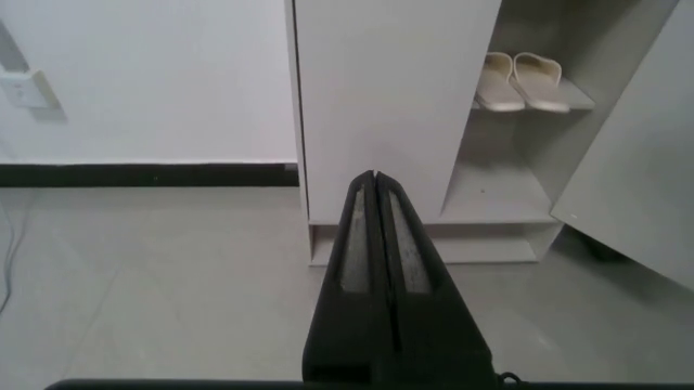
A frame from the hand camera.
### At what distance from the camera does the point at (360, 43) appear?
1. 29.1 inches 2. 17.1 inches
2

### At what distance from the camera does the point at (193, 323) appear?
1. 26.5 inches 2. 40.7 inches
1

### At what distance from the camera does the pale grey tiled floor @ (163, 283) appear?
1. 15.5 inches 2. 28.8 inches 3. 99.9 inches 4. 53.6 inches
2

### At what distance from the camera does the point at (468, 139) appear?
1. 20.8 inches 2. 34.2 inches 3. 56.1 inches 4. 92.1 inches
2

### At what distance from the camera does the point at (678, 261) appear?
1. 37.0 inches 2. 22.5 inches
2

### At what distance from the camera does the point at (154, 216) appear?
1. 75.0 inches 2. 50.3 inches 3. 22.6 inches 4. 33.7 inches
4

